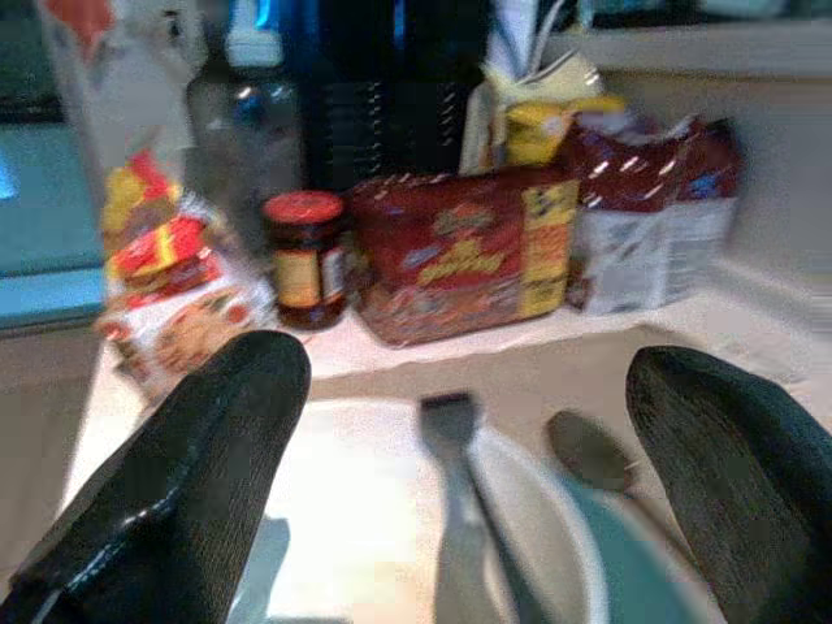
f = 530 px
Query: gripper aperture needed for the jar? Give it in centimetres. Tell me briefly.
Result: Looks like 5.8 centimeters.
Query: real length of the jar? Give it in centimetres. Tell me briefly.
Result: 11.9 centimeters.
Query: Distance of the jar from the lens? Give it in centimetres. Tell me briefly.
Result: Close to 42.6 centimeters.
